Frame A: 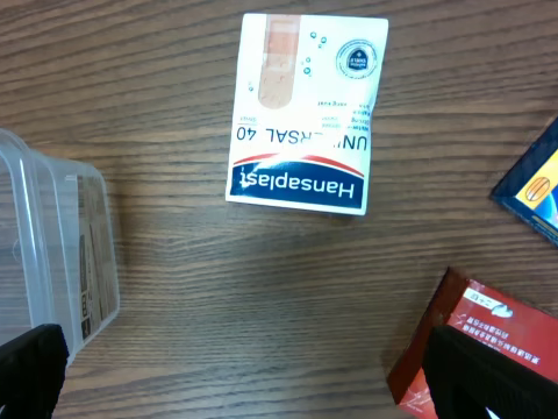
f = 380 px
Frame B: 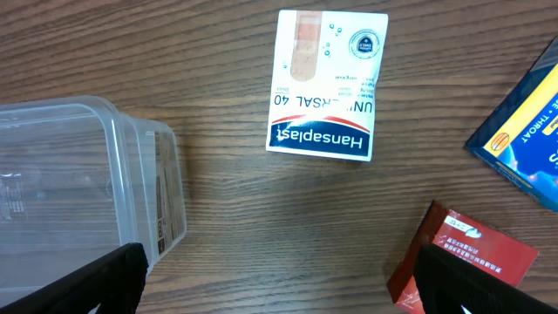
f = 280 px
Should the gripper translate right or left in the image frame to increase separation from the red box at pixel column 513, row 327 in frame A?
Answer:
Left.
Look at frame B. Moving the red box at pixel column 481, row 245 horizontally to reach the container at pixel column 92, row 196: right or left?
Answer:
Left.
